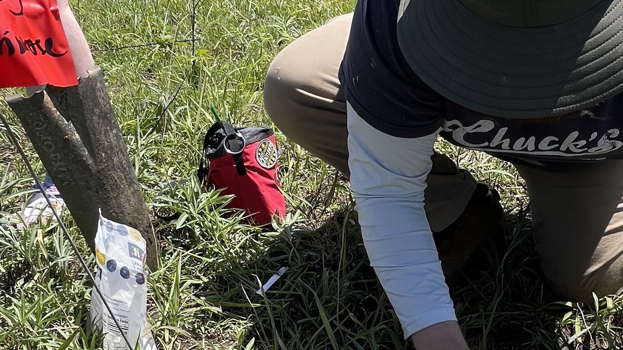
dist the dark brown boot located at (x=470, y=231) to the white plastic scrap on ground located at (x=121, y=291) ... 505 millimeters
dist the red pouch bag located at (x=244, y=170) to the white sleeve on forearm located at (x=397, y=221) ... 476 millimeters
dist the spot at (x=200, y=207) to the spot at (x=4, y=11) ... 514 millimeters
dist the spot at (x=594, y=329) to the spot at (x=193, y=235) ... 653 millimeters
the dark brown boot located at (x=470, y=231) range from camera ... 1131 millimeters
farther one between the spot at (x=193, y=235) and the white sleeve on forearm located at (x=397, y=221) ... the spot at (x=193, y=235)
